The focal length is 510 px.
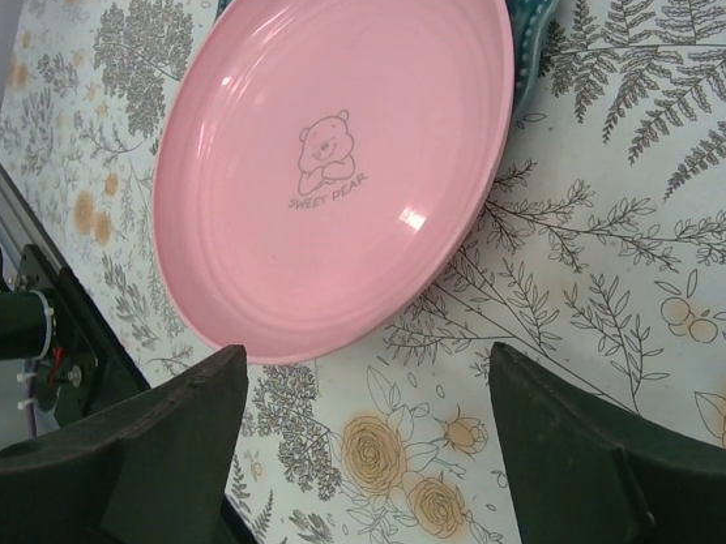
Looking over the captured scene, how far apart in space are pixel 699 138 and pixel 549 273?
68 mm

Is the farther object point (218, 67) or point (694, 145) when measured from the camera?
point (218, 67)

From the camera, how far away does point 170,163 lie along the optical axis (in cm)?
28.0

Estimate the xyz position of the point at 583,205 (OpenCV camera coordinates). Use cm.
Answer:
(8.4, -2.5, 19.5)

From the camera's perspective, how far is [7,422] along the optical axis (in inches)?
22.96

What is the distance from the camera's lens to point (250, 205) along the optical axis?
263 mm

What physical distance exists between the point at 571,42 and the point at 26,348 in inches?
19.30

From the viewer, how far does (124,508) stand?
7.6 centimetres

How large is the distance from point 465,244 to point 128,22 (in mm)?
356

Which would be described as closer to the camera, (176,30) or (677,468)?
(677,468)

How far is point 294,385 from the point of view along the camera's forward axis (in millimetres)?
290

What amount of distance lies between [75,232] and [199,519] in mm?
440

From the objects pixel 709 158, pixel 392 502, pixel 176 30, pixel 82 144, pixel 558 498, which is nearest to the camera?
pixel 558 498

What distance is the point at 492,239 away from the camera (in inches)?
8.56

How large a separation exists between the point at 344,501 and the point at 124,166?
314 mm

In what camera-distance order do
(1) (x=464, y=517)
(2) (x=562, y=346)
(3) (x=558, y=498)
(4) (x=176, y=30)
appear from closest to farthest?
(3) (x=558, y=498), (2) (x=562, y=346), (1) (x=464, y=517), (4) (x=176, y=30)

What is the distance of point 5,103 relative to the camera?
1.950 ft

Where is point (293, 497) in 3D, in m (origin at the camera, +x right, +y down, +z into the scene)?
(-0.040, 0.129, 0.289)

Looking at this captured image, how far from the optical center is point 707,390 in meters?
0.167

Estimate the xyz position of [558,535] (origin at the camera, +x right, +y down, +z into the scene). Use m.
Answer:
(0.037, 0.049, 0.093)

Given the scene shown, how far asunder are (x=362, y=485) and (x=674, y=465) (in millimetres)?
218

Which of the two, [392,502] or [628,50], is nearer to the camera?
[628,50]

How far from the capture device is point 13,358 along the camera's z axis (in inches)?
18.11
